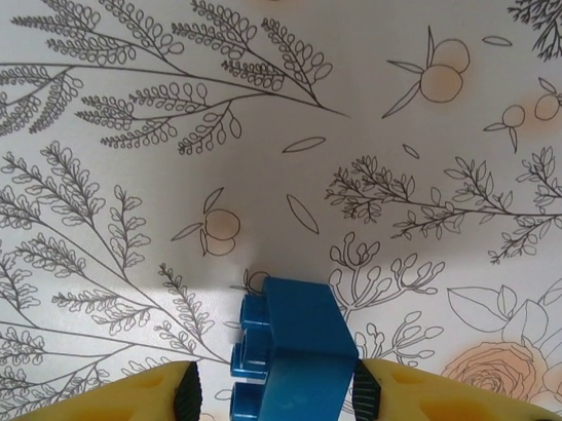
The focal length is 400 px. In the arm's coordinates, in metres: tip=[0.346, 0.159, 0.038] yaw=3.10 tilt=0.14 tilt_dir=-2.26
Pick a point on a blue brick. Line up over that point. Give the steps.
Blue brick: pixel (295, 374)
Where the gripper would land: (278, 378)
Error right in the image ≈ 0.004 m
Error up in the image ≈ 0.004 m
Image right, in the arm's axes = (cos(yaw), sin(yaw)) = (cos(3.10), sin(3.10)) = (-0.999, 0.042)
Image up, in the arm's axes = (-sin(yaw), cos(yaw)) = (-0.042, -0.999)
Move = error right · image right + error up · image up = 0.004 · (-0.999, 0.042) + 0.004 · (-0.042, -0.999) = (-0.004, -0.004) m
Target = tip + move = (0.346, 0.159) + (-0.004, -0.004) = (0.342, 0.155) m
Distance to move = √((-0.004)² + (-0.004)²) = 0.006 m
Already lined up (within 0.02 m)? 0.006 < 0.02, so yes
